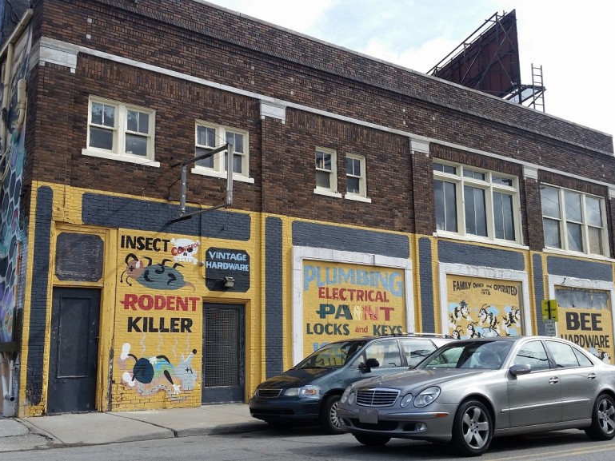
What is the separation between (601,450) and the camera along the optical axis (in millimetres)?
8895

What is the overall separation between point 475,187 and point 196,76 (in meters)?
9.66

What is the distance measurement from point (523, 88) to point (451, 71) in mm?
3995

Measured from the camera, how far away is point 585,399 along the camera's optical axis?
32.2 feet

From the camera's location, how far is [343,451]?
8860mm

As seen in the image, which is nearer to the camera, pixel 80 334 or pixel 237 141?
pixel 80 334

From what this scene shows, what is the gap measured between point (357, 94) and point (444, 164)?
3712mm

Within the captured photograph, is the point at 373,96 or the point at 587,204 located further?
the point at 587,204

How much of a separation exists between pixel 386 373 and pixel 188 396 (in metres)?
4.54

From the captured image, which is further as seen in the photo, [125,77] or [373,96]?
[373,96]

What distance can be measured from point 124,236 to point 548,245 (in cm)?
1438

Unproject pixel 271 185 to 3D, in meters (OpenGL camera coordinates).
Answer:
(-0.83, 1.03, -16.20)

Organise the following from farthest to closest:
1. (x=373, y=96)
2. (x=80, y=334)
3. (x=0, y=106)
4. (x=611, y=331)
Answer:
(x=611, y=331), (x=373, y=96), (x=0, y=106), (x=80, y=334)

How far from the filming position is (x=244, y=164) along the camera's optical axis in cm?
1603

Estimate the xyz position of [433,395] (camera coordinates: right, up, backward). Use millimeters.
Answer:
(1440, -1903, -8212)

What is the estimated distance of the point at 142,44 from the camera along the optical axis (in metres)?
14.7

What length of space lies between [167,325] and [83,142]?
3.97 metres

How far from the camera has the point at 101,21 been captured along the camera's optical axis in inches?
558

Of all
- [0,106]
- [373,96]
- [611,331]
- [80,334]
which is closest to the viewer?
[80,334]

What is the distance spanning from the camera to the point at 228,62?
15979 millimetres

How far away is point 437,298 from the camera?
1908 centimetres

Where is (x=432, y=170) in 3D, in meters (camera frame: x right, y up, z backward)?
(3.45, 1.66, -19.81)

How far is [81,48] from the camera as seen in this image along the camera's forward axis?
1379cm
